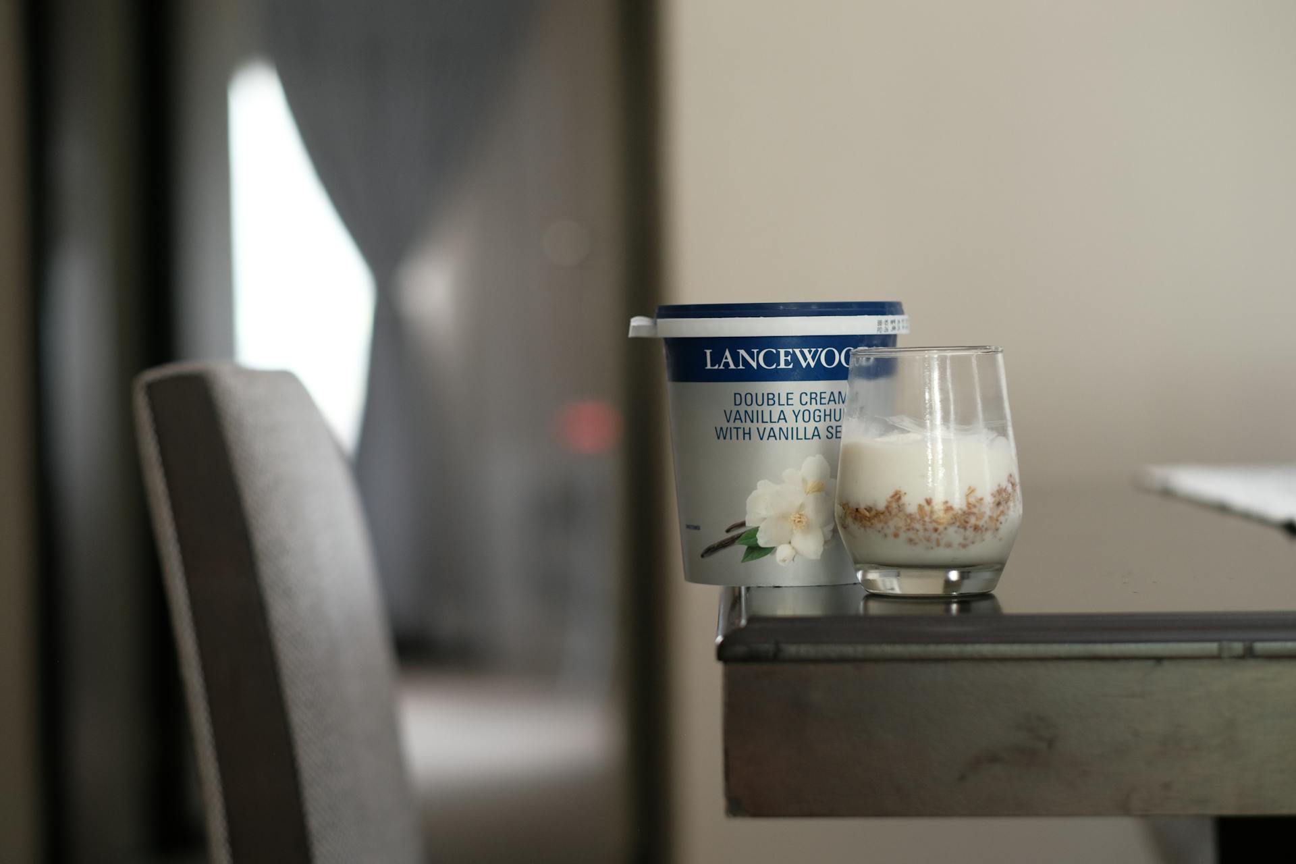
(1) Can you estimate how wide the white yogurt in glass actually is?
[A] 0.04 m [B] 0.05 m [C] 0.02 m [D] 0.08 m
Solution: D
(2) Please determine how far apart the blue plastic lid at x=781, y=308 and the glass rim at x=923, y=350 are.
[A] 0.04 m [B] 0.08 m
Solution: B
(3) Planning a pinch grasp: is the clear glass tumbler narrower than the 0.06 m finger gap?
[A] Yes [B] No
Solution: B
(4) what is distance of the white yogurt in glass to the camera
[A] 0.48 m [B] 0.17 m [C] 0.80 m [D] 0.29 m
Solution: C
